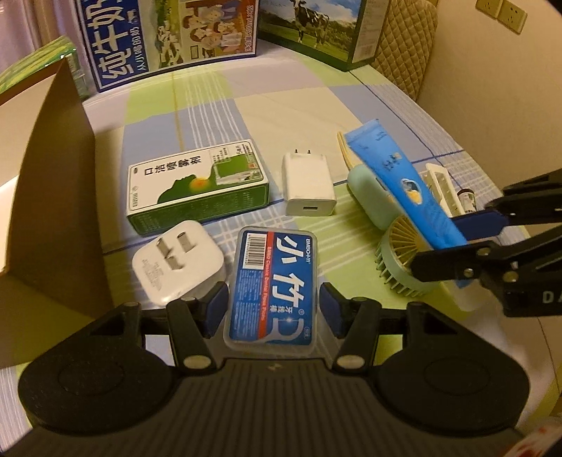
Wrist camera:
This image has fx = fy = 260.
Work out how far the white plug adapter located at (x=177, y=264) is from the camera's viewpoint. [cm] Number only. Answer: 16.4
Can you tell me whether the mint handheld fan located at (x=390, y=243) or the open brown cardboard box located at (x=60, y=197) is closer to the camera? Answer: open brown cardboard box
Check: the spot at (x=283, y=31) nearer than 21 cm to camera? Return a boolean. Answer: false
Does the gap between the lens and the green-and-white medicine carton located at (x=197, y=192) exceed 41 cm? Return a boolean. Answer: false
I'd like to know the distance between the mint handheld fan located at (x=390, y=243) and the open brown cardboard box located at (x=60, y=197). [cm] Number only. Answer: 23.4
Depth estimate for the spot at (x=253, y=213), please. [cm] Number only. Answer: 22.2
please estimate depth for the white USB charger located at (x=309, y=185)
[cm] Number only. Answer: 21.2
Report the depth value at the spot at (x=213, y=185). [cm] Number only. Answer: 19.5
